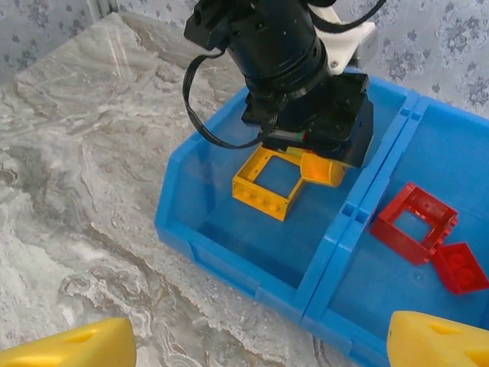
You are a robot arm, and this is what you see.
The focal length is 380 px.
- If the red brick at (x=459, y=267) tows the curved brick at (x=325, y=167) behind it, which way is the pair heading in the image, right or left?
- right
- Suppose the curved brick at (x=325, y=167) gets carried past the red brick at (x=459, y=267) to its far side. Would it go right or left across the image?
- right
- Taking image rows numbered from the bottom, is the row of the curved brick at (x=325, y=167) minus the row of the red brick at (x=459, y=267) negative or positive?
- positive
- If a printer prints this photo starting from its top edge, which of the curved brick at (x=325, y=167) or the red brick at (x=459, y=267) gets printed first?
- the curved brick
